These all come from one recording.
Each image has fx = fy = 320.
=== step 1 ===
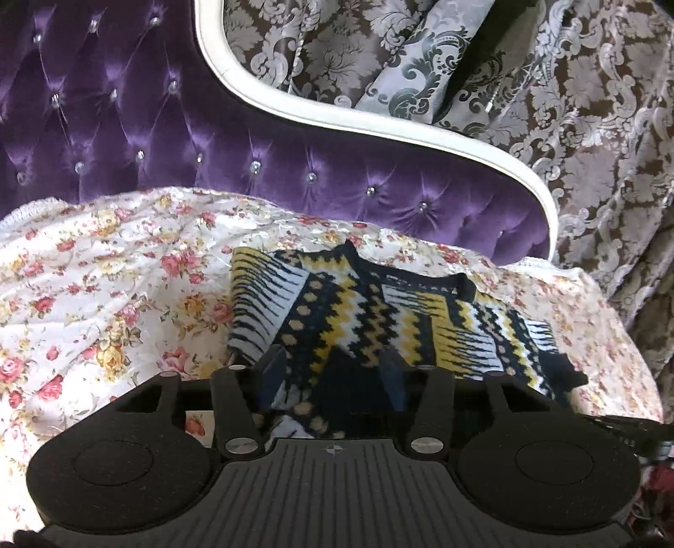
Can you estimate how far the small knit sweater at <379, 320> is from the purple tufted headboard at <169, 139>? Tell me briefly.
0.383 m or so.
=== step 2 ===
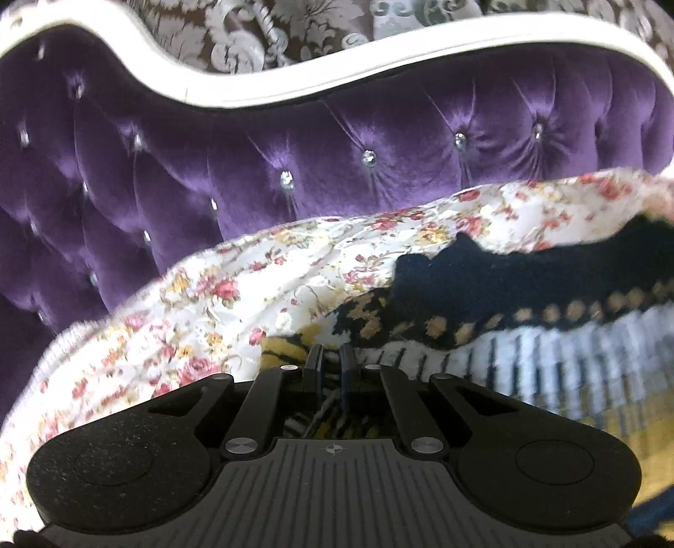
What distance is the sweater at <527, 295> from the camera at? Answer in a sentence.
It's roughly 0.132 m from the lens.
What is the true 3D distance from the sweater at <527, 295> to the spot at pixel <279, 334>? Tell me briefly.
Approximately 0.140 m.
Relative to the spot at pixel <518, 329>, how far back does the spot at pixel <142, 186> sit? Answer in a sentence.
The gap is 0.179 m.
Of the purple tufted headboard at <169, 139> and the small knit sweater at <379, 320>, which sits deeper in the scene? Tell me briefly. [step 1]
Looks like the purple tufted headboard.
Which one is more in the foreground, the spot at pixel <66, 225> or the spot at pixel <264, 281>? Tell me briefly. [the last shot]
The spot at pixel <264, 281>, I think.
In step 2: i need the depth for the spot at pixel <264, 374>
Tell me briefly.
Approximately 0.095 m.
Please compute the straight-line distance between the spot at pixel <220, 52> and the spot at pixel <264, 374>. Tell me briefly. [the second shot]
0.353 m or so.
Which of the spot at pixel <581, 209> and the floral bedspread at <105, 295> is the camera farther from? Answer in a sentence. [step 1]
I'd go with the spot at pixel <581, 209>.
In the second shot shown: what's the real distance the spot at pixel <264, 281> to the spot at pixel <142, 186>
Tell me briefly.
Around 0.204 m, point to point.
